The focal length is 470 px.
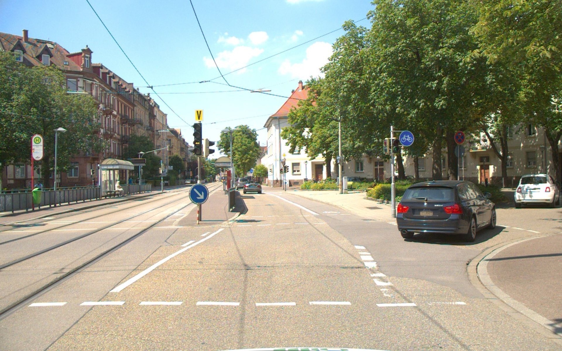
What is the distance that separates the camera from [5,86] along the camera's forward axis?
42.4 m

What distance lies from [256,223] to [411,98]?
10398 mm

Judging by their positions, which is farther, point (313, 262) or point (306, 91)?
point (306, 91)

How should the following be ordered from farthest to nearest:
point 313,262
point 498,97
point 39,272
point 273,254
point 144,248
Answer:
point 498,97, point 144,248, point 273,254, point 313,262, point 39,272

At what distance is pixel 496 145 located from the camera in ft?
173

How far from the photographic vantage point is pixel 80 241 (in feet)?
39.4

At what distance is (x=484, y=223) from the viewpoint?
40.0 ft

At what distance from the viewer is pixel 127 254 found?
379 inches

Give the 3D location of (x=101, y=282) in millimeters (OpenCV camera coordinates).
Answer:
(-2727, 1557, 7000)

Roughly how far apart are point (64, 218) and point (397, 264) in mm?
16407

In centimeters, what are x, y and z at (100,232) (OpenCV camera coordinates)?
(-550, 170, 1406)

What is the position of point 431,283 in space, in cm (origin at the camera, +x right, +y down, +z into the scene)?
(215, 156, 698)

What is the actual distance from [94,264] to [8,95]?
39854 millimetres

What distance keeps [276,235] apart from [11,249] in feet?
20.5

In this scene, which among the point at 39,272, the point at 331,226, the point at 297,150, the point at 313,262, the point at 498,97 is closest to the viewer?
the point at 39,272

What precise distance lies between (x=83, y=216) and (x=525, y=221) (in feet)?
57.7

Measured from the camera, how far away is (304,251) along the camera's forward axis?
1003 cm

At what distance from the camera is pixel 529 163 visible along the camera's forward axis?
49.3 metres

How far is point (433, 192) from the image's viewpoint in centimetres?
1161

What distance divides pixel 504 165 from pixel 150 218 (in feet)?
130

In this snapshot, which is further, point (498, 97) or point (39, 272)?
point (498, 97)

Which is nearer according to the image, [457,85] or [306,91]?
[457,85]

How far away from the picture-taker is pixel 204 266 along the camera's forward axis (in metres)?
8.23
